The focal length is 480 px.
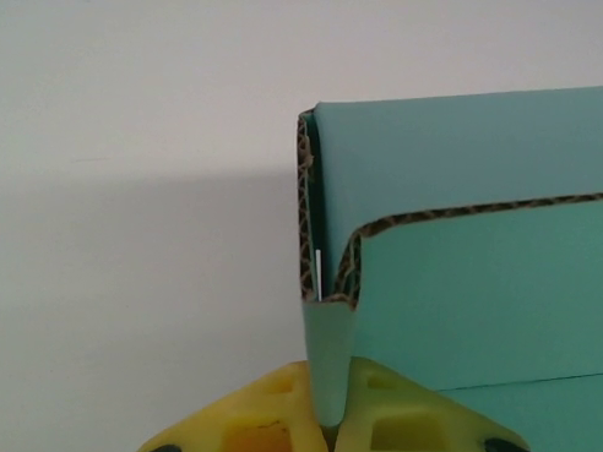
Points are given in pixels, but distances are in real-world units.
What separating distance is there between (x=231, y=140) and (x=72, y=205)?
0.096 metres

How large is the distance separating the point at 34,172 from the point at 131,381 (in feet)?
0.433

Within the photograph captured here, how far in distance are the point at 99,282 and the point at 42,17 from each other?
0.744 ft

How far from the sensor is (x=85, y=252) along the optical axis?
238 mm

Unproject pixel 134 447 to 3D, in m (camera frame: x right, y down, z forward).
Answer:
(-0.065, 0.087, 0.191)

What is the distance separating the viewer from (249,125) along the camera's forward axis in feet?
0.993

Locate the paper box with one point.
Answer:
[516,288]

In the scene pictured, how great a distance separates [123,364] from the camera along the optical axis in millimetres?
209

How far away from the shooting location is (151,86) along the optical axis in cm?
31.3

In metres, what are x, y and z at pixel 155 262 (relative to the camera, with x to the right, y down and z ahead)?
(-0.072, 0.018, 0.239)

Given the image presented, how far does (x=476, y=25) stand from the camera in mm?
408

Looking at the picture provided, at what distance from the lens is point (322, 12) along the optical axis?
1.275ft

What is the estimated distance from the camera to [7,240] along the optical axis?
0.775ft

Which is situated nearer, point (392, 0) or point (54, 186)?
point (54, 186)

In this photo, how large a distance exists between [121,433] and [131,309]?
0.054 metres

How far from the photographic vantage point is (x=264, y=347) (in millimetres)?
221

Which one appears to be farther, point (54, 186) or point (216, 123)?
point (216, 123)

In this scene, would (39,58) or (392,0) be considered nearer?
(39,58)
